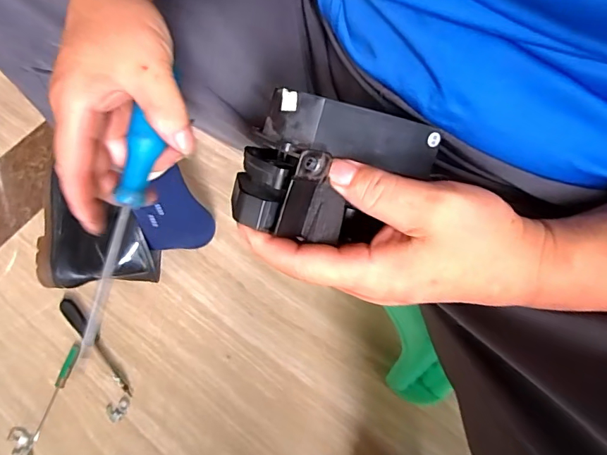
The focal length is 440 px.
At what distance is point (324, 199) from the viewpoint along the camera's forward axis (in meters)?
0.235

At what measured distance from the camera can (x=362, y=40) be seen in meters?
0.287

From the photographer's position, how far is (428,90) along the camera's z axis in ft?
0.873

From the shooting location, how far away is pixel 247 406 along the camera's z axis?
0.585 m

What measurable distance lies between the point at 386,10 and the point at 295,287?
45.1 cm

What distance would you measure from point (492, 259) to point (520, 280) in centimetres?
1.8

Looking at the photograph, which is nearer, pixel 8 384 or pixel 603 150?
pixel 603 150

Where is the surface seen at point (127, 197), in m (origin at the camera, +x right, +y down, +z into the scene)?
(-0.111, -0.019, 0.267)

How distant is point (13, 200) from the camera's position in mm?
714

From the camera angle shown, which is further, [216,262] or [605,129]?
[216,262]

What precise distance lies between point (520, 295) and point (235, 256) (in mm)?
486

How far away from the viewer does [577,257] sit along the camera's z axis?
0.226 metres

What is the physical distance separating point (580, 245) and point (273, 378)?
0.455 m

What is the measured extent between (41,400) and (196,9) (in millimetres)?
537

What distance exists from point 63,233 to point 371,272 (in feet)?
1.760

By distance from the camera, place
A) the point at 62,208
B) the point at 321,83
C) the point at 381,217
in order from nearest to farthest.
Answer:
the point at 381,217 → the point at 321,83 → the point at 62,208

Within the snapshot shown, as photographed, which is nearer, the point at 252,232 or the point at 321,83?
the point at 252,232

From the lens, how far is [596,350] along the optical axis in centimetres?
23.8

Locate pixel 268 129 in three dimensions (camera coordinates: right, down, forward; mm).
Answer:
(-21, -56, 247)

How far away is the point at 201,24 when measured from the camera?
0.346 m

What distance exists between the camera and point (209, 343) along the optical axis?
612 mm

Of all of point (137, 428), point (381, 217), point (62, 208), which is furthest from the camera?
point (62, 208)

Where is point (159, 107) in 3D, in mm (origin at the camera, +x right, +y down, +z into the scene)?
(-86, -71, 252)
